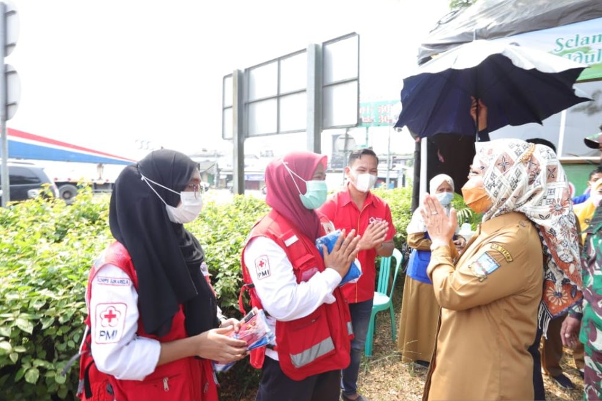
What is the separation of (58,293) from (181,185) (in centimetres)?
102

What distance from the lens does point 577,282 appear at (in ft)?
5.54

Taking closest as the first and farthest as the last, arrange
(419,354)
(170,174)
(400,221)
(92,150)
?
(170,174) → (419,354) → (400,221) → (92,150)

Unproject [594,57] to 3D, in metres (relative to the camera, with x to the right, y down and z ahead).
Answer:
(3.01, -1.47, 3.53)

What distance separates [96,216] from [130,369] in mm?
3670

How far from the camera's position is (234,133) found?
846 centimetres

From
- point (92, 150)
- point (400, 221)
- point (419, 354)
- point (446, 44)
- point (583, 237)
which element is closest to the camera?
point (583, 237)

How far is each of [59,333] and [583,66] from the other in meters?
3.77

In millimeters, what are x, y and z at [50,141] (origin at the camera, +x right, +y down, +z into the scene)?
(-13866, -3263, 20866)

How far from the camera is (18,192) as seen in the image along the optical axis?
41.2ft

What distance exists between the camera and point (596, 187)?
309cm

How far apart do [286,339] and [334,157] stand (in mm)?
41886

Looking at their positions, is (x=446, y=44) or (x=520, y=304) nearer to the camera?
(x=520, y=304)

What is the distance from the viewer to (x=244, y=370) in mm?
2994

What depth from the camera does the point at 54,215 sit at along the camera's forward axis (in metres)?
4.00

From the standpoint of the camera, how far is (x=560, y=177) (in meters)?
1.64

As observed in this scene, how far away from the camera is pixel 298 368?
1.71 m

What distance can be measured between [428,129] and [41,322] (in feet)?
11.2

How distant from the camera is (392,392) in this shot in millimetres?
3044

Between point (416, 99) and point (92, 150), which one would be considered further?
point (92, 150)

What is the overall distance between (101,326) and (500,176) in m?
1.76

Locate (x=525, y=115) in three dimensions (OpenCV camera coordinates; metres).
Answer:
(2.21, -0.83, 3.41)

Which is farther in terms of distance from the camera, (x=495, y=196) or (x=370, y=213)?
(x=370, y=213)
